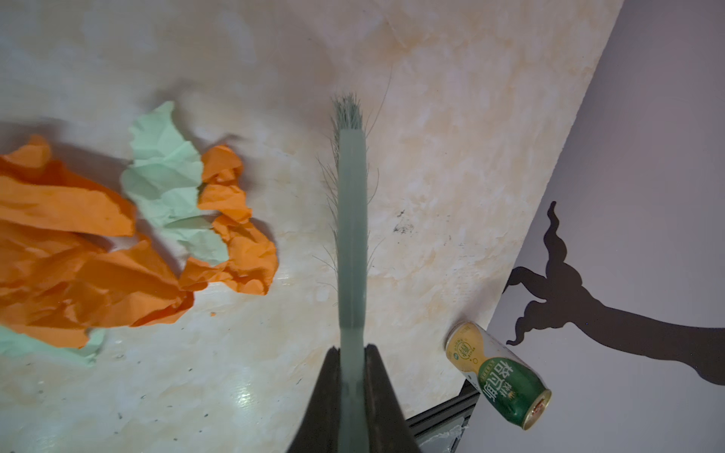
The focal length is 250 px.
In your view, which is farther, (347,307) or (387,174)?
(387,174)

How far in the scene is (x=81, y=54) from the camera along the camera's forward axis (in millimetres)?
119

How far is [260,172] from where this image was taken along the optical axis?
0.17 metres

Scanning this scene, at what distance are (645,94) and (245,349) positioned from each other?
580 mm

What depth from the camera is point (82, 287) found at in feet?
0.42

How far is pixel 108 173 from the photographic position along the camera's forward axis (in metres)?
0.14

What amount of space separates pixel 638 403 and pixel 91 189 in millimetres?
598

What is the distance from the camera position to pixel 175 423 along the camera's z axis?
0.20m

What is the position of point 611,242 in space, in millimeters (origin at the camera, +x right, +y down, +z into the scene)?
(378, 37, 369)

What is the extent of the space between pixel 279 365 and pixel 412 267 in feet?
0.53

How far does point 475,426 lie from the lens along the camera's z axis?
51.6cm

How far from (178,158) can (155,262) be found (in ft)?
0.20

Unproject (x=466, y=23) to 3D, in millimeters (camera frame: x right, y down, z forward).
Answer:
(99, -154, 218)

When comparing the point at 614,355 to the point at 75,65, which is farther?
the point at 614,355

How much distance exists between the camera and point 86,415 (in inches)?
6.68

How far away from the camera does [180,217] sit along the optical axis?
16.0cm

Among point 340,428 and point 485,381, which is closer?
point 340,428

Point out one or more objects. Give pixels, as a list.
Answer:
- teal brush (353, 219)
